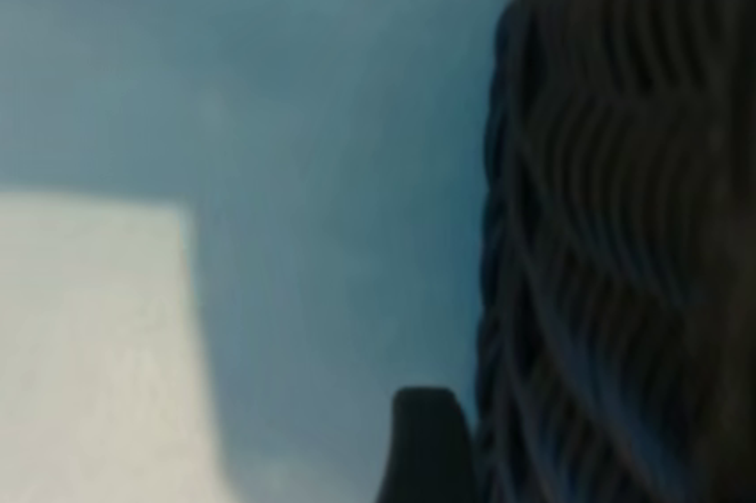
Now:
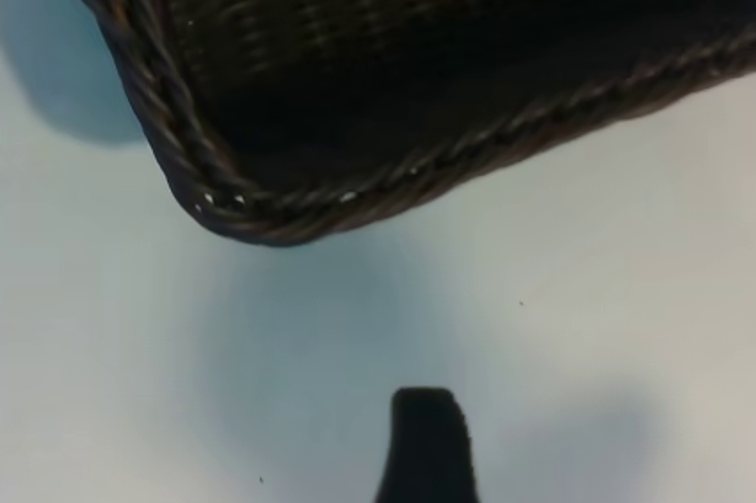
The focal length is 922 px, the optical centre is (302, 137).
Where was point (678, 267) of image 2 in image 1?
out of view
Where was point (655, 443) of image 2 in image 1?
out of view
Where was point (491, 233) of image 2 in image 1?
out of view
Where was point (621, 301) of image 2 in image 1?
out of view
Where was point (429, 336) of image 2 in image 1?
out of view
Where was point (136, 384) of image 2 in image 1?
out of view
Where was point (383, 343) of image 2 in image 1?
out of view
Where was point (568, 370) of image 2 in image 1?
out of view
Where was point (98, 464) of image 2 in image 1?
out of view
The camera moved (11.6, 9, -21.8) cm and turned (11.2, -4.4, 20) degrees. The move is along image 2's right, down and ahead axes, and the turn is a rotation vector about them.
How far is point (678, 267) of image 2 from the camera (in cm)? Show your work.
Match in image 1: out of view, so can't triangulate
Depth ~ 39.7 cm
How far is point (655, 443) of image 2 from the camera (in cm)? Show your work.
Match in image 1: out of view, so can't triangulate
Depth ~ 38.7 cm
